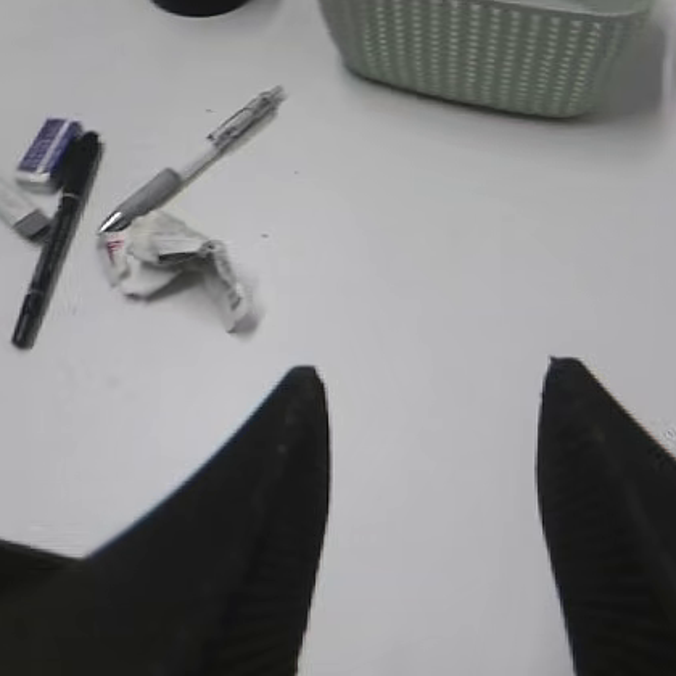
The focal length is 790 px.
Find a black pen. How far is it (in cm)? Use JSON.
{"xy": [79, 164], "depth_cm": 43.8}
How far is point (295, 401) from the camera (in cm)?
10.2
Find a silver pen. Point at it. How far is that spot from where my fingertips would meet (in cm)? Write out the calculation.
Where the fingertips would meet: pixel (438, 426), depth ≈ 12.1 cm
Silver pen: pixel (158, 192), depth ≈ 43.2 cm
Ahead = object depth - fingertip depth = 43.2 - 12.1 = 31.1 cm
Right of the fingertips ≈ -15.6 cm
Down from the fingertips ≈ -6.3 cm
Distance = √(ahead² + right² + down²) = √(31.1² + (-15.6)² + (-6.3)²) = 35.4 cm
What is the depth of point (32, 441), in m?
0.353
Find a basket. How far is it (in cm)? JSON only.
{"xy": [501, 7], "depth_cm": 41.7}
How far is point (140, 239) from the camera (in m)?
0.399
